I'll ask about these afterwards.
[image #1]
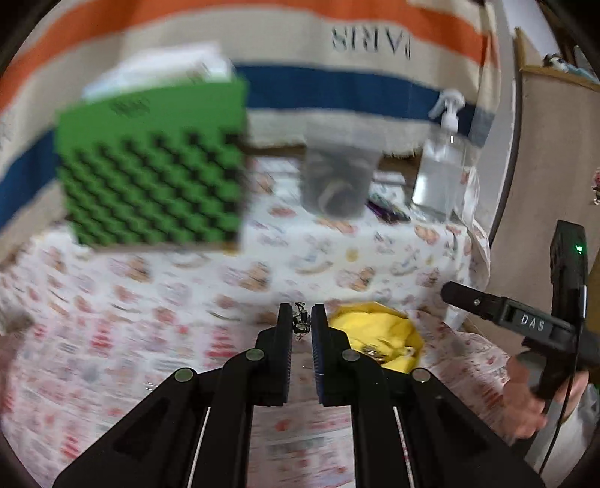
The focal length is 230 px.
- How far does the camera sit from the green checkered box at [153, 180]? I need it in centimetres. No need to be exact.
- 15 centimetres
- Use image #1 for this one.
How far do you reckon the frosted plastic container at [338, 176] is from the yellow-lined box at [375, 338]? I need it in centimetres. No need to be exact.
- 20 centimetres
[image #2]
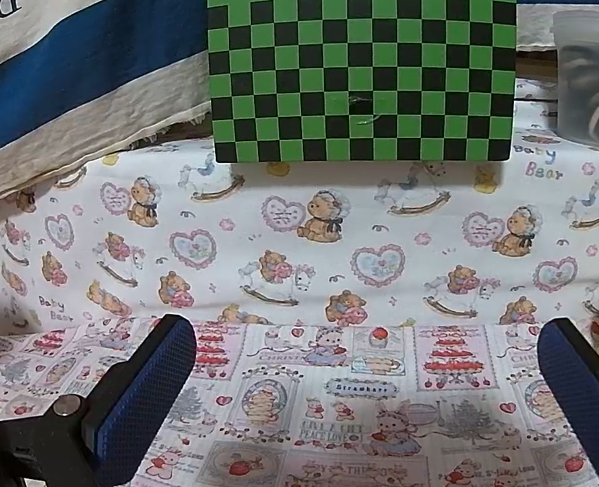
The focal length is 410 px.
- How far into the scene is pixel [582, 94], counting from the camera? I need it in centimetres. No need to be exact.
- 23 centimetres
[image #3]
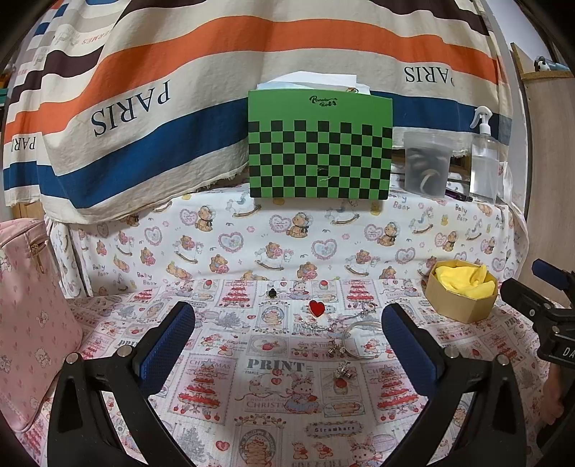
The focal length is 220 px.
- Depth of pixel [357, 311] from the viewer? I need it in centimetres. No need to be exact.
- 27 centimetres
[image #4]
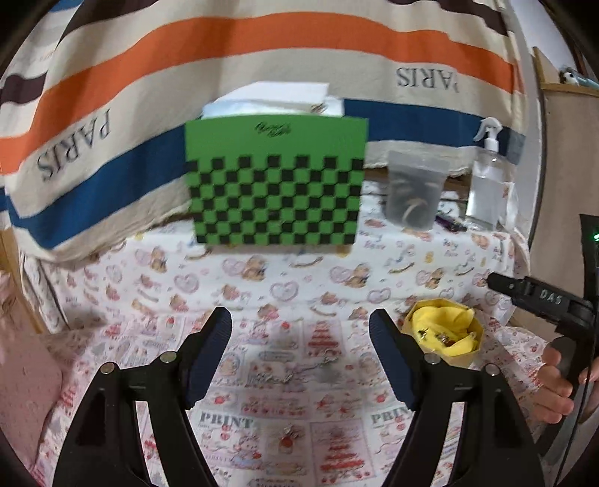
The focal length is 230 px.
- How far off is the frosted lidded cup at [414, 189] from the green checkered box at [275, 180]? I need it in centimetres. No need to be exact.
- 19 centimetres
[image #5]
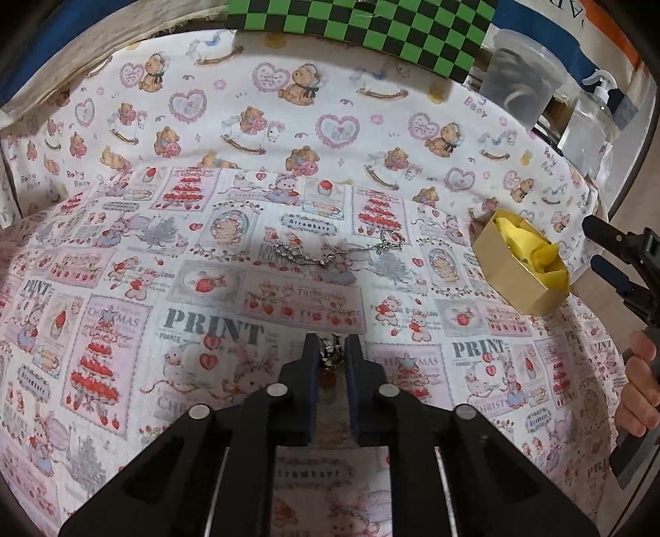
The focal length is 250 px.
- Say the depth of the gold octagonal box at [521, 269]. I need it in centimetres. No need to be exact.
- 18 centimetres
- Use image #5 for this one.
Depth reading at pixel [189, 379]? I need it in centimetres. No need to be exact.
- 10 centimetres
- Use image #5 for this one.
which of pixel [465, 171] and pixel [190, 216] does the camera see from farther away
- Pixel [465, 171]
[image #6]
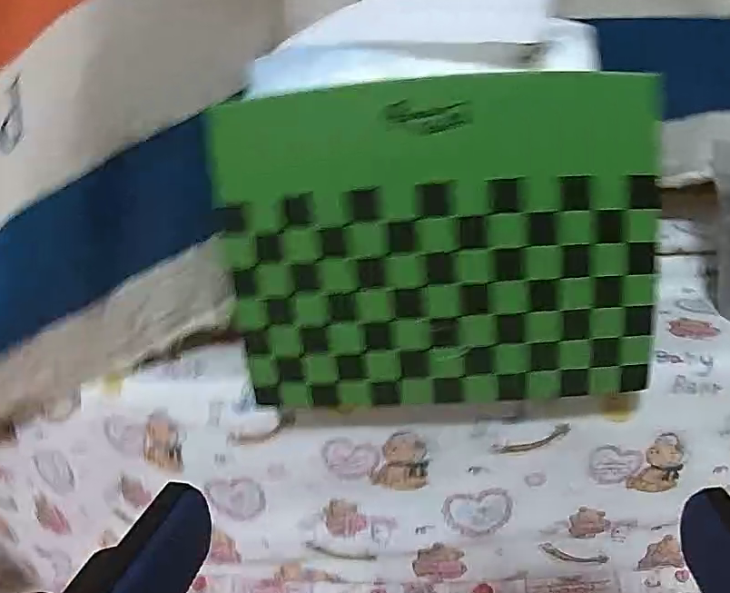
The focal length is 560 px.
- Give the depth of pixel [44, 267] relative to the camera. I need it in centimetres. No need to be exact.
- 25 centimetres
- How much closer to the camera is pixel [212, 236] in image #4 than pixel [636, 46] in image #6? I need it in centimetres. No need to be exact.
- 5 centimetres
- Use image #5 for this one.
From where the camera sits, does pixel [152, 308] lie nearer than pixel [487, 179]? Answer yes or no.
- Yes
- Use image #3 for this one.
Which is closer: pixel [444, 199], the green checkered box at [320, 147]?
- The green checkered box at [320, 147]
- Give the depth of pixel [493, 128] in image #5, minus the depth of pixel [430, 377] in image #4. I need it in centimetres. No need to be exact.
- 11 centimetres
